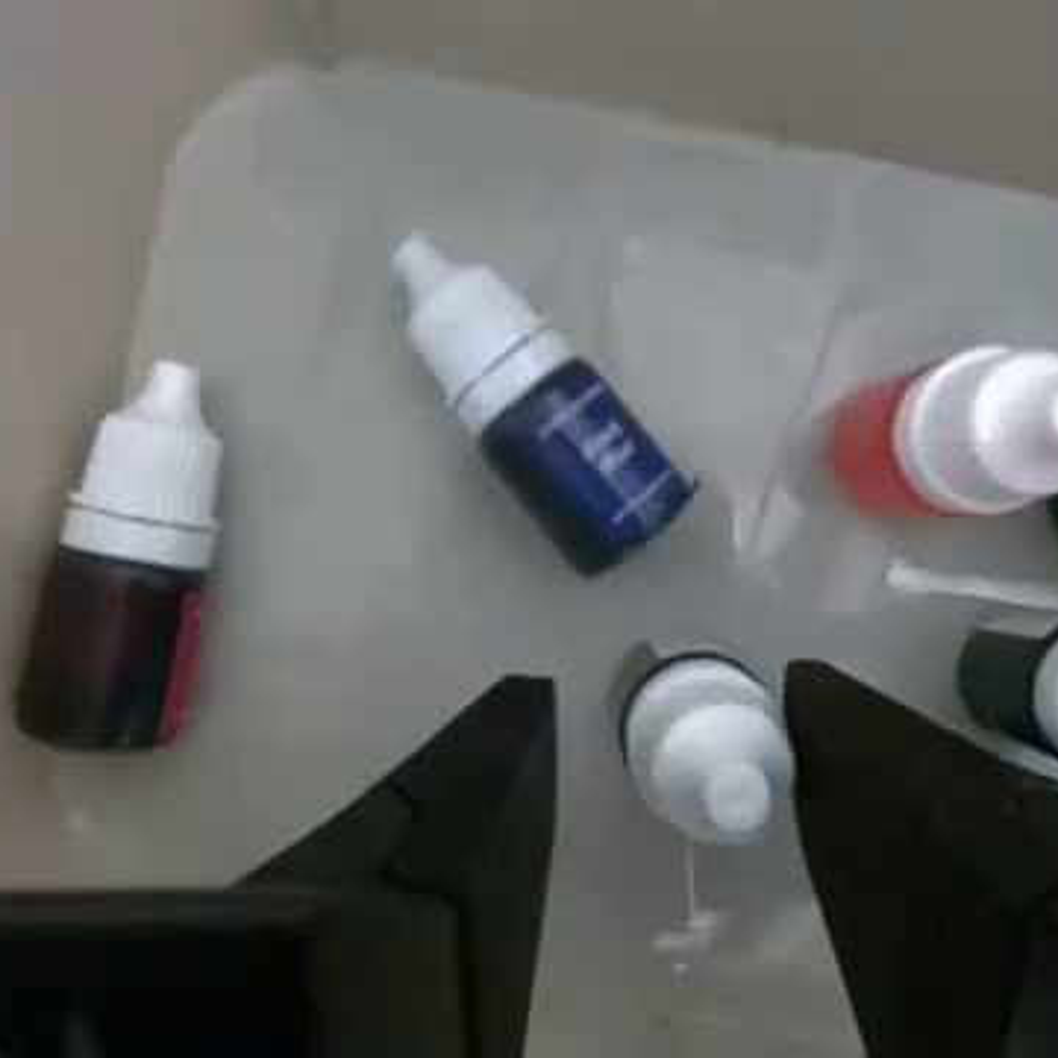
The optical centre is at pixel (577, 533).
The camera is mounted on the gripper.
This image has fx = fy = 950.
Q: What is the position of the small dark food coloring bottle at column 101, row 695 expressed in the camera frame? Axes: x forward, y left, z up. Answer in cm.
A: (11.5, 5.9, -2.0)
